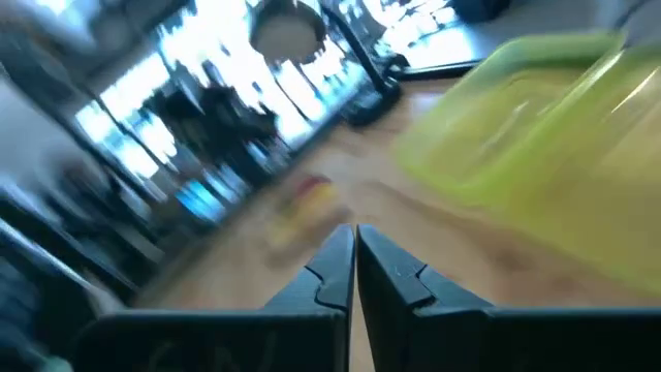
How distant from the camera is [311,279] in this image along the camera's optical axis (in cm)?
6.8

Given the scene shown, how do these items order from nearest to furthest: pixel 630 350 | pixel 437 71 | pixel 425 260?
pixel 630 350
pixel 425 260
pixel 437 71

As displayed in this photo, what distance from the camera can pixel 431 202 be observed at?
0.361 metres

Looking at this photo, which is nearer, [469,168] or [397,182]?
[469,168]

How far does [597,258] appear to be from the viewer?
8.28 inches

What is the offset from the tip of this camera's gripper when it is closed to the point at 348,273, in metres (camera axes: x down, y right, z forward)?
(0.000, -0.006, -0.038)

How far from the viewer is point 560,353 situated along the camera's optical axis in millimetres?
36

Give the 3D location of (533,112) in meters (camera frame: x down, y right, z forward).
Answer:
(-0.076, 0.218, 0.355)

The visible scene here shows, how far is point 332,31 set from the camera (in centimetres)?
59.3

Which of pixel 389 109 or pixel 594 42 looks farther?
pixel 389 109

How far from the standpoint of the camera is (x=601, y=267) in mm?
205

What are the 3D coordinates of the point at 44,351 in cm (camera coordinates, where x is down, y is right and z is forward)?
(33.0, -55.8, 65.6)

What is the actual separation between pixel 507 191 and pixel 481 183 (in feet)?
0.082

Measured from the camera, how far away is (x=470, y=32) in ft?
10.567

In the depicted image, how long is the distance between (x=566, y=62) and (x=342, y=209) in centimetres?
31.1

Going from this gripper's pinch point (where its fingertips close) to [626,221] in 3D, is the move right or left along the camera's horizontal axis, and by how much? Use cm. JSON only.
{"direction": "right", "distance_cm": 18.3}

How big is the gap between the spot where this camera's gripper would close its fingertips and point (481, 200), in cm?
23.7

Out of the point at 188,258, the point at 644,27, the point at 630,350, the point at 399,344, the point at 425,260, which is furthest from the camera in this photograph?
the point at 188,258

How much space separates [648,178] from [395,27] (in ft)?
15.216

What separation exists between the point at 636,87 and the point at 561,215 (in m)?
0.146

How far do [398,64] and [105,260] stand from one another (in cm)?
74.7

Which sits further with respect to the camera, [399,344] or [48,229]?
[48,229]

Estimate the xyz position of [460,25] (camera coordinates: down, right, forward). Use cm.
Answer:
(-167.7, 139.3, 352.9)

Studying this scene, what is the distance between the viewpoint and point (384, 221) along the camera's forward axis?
386mm

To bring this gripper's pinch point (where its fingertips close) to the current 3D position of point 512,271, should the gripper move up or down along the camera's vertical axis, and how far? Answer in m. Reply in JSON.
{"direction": "down", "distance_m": 0.044}

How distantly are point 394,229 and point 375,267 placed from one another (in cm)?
29.3

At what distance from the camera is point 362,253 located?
0.089 metres
